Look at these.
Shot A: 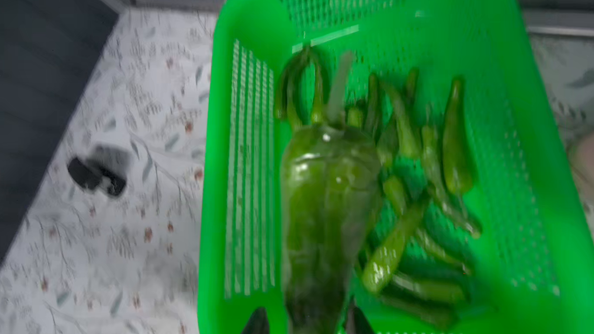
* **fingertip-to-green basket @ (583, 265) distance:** 15.9 centimeters
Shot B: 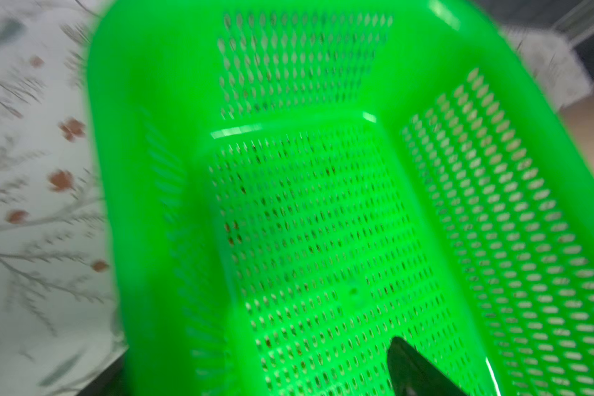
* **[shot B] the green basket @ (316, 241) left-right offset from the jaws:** right: 4.0 centimeters
